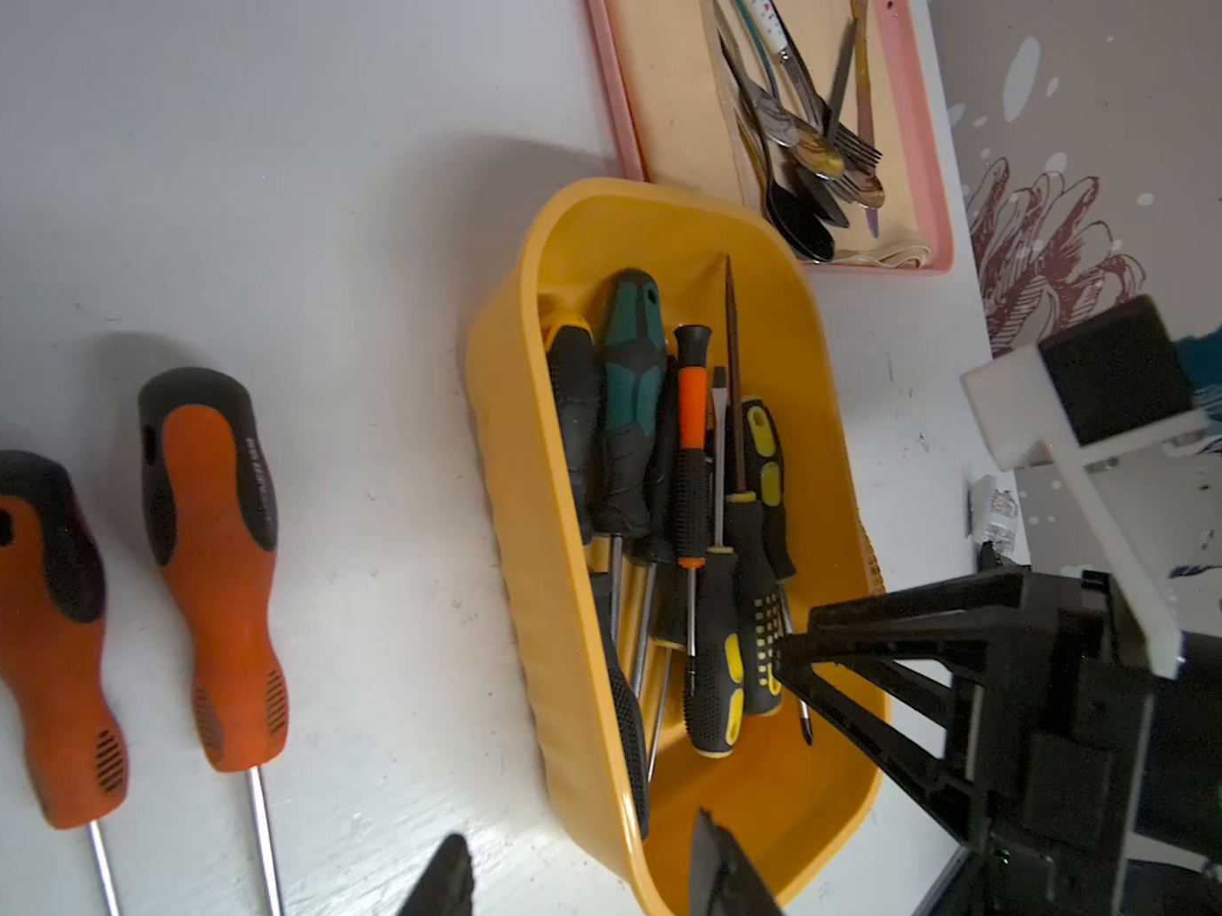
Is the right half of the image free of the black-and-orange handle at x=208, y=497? yes
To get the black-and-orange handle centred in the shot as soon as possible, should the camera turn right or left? left
